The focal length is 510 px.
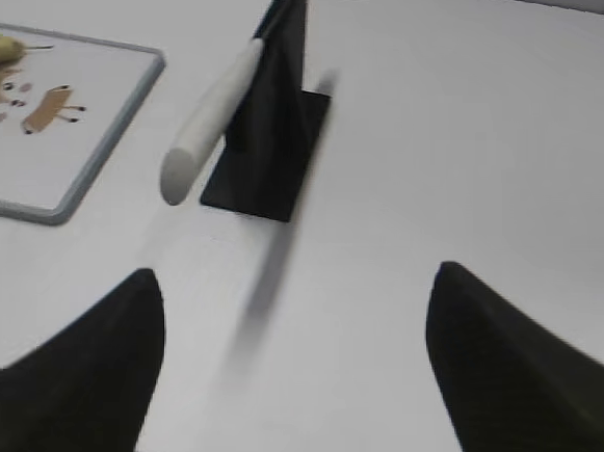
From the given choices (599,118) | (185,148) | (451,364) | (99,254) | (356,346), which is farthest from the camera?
(599,118)

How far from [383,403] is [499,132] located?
0.282m

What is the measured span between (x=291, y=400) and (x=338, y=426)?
34 mm

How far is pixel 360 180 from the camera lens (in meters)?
0.445

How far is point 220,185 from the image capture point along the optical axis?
0.432 meters

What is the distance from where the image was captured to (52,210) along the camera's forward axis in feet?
1.341

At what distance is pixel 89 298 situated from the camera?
14.85 inches

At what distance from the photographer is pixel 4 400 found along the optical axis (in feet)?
0.230

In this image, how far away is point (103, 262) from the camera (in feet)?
1.292

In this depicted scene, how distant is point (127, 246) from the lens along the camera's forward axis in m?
0.402

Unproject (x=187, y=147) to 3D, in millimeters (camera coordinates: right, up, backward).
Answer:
(-60, 41, -264)

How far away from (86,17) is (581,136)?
0.529m

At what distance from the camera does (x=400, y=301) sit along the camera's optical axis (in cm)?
38.2

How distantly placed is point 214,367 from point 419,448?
0.141 meters

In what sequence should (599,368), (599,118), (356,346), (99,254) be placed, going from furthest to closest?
(599,118) → (99,254) → (356,346) → (599,368)

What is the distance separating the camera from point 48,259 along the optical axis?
39.4cm

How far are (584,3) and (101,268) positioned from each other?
1.994 ft

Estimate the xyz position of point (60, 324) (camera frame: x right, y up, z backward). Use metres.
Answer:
(-0.169, -0.069, -0.366)

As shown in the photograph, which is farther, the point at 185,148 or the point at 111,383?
the point at 185,148

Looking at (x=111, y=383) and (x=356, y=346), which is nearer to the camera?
(x=111, y=383)

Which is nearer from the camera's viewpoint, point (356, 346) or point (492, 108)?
point (356, 346)

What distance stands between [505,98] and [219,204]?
30.6 centimetres

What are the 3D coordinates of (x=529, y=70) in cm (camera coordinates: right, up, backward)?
(24.0, 16.5, -53.4)
